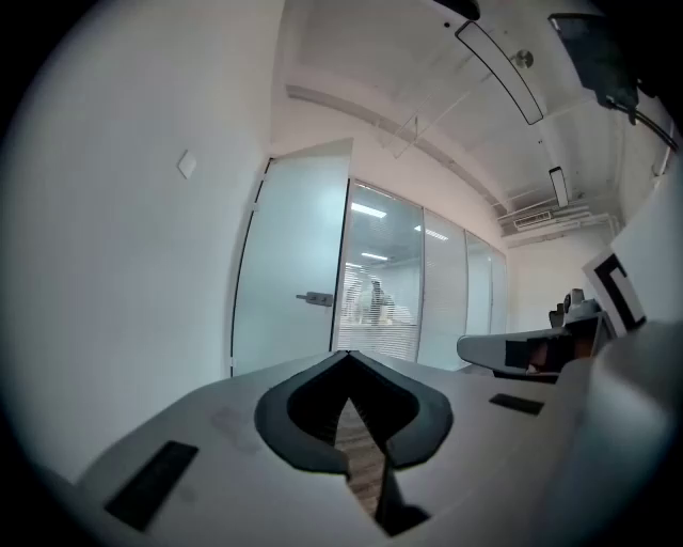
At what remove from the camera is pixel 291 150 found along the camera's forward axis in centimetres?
144.2

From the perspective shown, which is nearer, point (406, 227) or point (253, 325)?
point (253, 325)

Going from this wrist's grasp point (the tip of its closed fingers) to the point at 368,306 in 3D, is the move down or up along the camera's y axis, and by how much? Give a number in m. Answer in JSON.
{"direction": "down", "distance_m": 0.265}

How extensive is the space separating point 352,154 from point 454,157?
5.783 ft

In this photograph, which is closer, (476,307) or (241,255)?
(241,255)

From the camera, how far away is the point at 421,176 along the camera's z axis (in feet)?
6.80

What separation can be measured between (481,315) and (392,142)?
3373 millimetres

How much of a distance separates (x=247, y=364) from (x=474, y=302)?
132.58 inches

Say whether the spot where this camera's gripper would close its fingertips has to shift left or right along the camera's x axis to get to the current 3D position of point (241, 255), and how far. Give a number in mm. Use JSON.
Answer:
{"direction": "left", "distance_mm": 874}

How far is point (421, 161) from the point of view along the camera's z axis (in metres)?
2.12

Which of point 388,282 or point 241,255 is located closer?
point 241,255

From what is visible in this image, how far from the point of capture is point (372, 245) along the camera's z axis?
1.72 meters

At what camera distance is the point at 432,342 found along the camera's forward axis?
1939 millimetres

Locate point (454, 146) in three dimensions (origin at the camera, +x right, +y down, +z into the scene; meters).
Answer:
(1.856, -2.131, 1.916)

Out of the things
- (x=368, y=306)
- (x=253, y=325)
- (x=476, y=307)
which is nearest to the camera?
(x=253, y=325)

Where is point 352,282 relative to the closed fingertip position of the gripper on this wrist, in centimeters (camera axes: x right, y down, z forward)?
(10.2, 1.6, 149.5)

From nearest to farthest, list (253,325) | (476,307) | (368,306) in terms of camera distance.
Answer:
(253,325)
(368,306)
(476,307)

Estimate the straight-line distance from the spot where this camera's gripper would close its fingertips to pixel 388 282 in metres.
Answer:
1.73

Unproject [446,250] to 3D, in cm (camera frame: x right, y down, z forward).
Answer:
(155.9, -37.5, 213.8)

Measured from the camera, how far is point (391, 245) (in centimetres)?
180.4

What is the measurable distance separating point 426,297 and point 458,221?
1.53 m

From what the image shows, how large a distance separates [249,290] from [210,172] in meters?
0.91

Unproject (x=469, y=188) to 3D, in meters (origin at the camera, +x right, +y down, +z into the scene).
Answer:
(2.635, -1.807, 2.587)

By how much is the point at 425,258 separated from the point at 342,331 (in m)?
1.41

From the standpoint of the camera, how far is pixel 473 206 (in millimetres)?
2560

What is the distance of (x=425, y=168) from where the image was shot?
7.006 ft

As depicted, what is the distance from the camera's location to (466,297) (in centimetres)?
226.4
